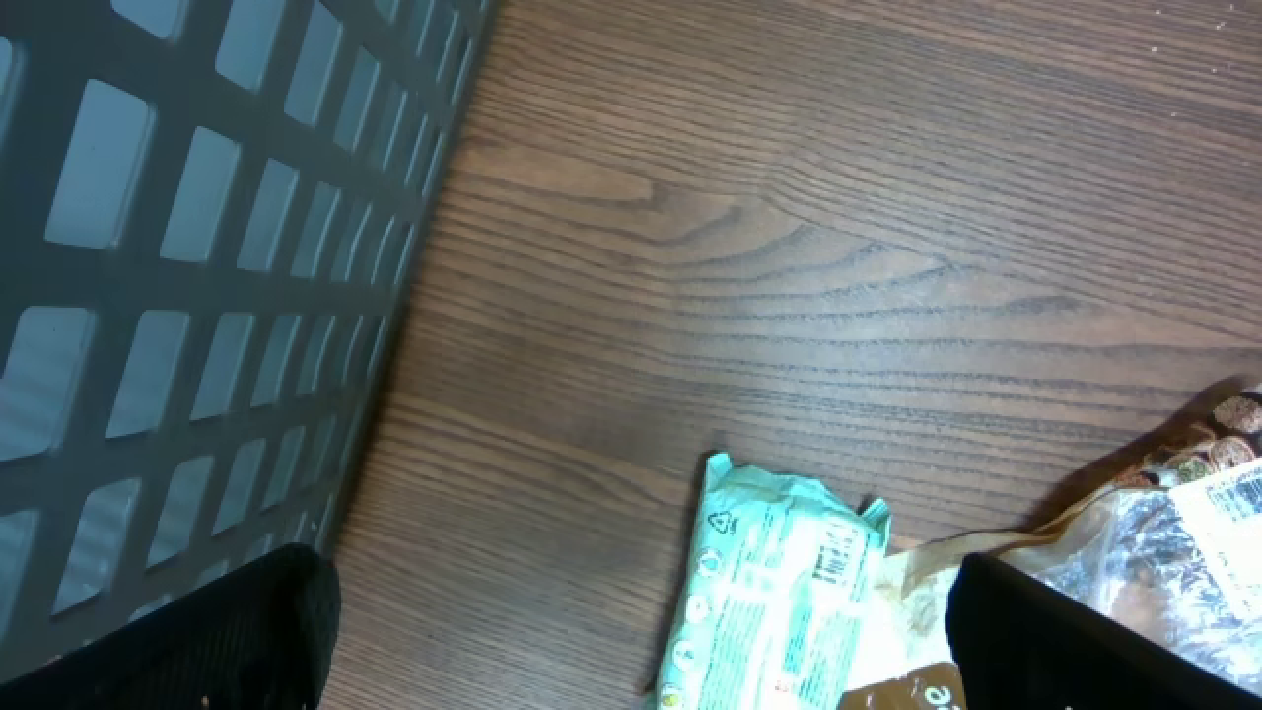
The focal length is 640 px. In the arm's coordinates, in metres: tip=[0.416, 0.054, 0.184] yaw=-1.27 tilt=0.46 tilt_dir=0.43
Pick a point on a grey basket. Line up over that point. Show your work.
Grey basket: at (229, 131)
Going straight down, the gripper lands at: (658, 433)
Error right in the picture ~ -0.084 m
Error up in the picture ~ 0.080 m
Picture right, in the arm's axes = (cos(yaw), sin(yaw)) = (cos(-1.27), sin(-1.27)) = (0.296, -0.955)
Picture up, in the arm's axes = (-sin(yaw), cos(yaw)) = (0.955, 0.296)
Move = error right * picture right + error up * picture up = -0.084 * (0.296, -0.955) + 0.080 * (0.955, 0.296) = (0.052, 0.104) m
Goal = tip + move = (0.416, 0.054) + (0.052, 0.104) = (0.468, 0.158) m
Length of the move = sqrt(0.052**2 + 0.104**2) = 0.116 m
Lined up to begin with (within 0.02 m)? 0.116 >= 0.02, so no
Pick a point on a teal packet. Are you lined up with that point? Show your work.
Teal packet: at (785, 553)
Going straight down, the gripper lands at: (658, 433)
Error right in the picture ~ 0.052 m
Error up in the picture ~ -0.045 m
Picture right, in the arm's axes = (cos(yaw), sin(yaw)) = (cos(-1.27), sin(-1.27)) = (0.296, -0.955)
Picture up, in the arm's axes = (-sin(yaw), cos(yaw)) = (0.955, 0.296)
Move = error right * picture right + error up * picture up = 0.052 * (0.296, -0.955) + (-0.045) * (0.955, 0.296) = (-0.028, -0.063) m
Goal = tip + move = (0.416, 0.054) + (-0.028, -0.063) = (0.388, -0.009) m
Length of the move = sqrt((-0.028)**2 + (-0.063)**2) = 0.069 m
Lined up (within 0.02 m)? 0.069 >= 0.02, so no
